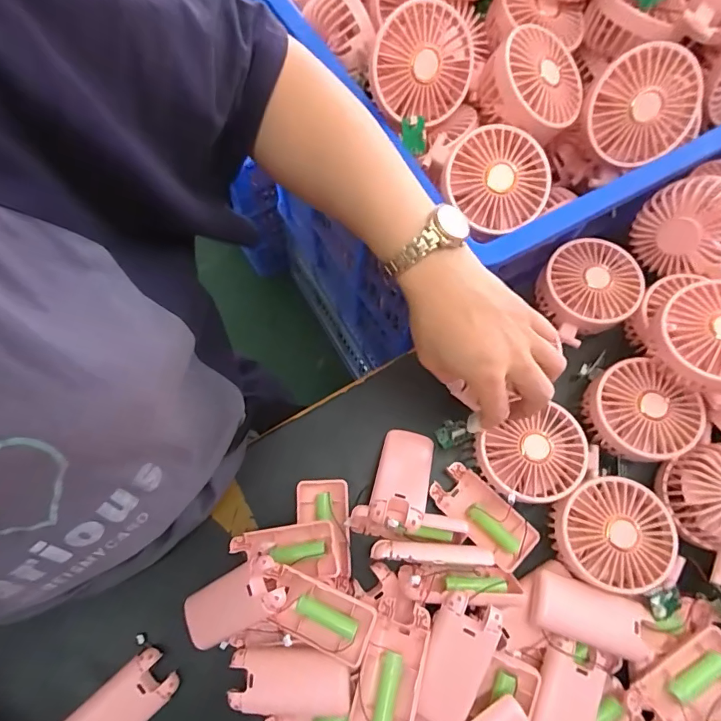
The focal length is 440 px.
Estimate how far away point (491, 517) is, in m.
0.387
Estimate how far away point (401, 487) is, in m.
0.370
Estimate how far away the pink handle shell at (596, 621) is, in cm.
34.7
